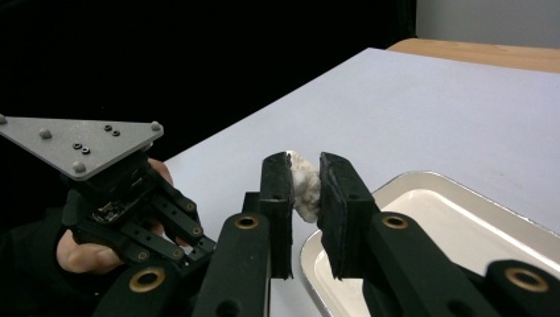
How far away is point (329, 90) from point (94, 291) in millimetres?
434

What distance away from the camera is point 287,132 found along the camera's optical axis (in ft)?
1.471

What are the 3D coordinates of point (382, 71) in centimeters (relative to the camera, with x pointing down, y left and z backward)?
(-14.9, -17.8, -49.5)

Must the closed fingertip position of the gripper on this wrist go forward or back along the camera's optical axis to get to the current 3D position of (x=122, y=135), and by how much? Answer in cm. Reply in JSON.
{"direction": "forward", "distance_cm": 7.1}

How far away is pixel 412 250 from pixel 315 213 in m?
0.041

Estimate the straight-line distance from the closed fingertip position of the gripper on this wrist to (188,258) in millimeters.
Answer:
137

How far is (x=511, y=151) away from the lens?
27.0 cm

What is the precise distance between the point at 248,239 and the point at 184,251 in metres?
0.165

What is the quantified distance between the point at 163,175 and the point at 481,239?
25.8 centimetres

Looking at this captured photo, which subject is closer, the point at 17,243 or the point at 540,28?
the point at 17,243

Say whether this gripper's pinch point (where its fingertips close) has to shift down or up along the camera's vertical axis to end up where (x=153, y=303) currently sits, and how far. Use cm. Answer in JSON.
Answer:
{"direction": "down", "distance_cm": 1.8}

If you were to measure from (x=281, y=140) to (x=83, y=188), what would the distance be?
285 millimetres

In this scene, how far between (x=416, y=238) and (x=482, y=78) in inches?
16.16

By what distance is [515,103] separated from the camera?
31.6 centimetres

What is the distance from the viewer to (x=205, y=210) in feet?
1.209

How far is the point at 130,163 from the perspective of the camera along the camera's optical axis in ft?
0.628

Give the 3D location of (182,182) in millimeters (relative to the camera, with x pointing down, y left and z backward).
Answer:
(38, 149, -443)

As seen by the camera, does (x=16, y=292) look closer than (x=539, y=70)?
Yes

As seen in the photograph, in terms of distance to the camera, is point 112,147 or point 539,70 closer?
point 112,147

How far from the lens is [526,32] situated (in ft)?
2.691

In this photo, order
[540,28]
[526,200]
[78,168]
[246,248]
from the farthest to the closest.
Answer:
[540,28]
[526,200]
[78,168]
[246,248]

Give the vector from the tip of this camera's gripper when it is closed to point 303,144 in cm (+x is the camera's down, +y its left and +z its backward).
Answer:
(-2.6, -2.5, -29.4)

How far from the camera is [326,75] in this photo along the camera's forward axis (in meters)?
0.564

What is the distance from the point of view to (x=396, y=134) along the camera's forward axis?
351mm

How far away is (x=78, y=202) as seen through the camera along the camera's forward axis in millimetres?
205

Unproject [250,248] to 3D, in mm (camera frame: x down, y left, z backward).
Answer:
(19, 6, -61)

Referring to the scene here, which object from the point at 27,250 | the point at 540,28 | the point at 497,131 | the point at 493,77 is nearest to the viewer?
the point at 27,250
